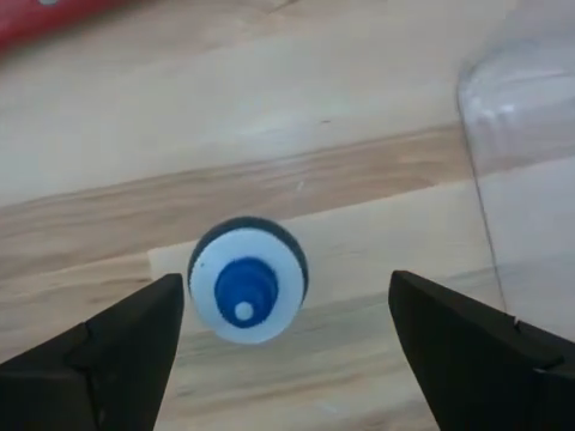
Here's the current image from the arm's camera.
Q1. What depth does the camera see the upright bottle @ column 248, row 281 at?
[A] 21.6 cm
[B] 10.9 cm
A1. [B]

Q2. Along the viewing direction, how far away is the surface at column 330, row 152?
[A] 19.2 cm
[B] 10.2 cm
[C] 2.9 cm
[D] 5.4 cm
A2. [A]

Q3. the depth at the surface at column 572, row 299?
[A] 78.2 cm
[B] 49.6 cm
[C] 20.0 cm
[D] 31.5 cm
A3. [C]

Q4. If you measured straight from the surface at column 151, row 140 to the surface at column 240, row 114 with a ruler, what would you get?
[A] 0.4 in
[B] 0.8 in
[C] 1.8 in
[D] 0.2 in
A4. [C]

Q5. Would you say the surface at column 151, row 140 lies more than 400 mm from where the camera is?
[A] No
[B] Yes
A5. [A]

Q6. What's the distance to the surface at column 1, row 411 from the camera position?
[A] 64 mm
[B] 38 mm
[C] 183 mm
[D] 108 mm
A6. [B]

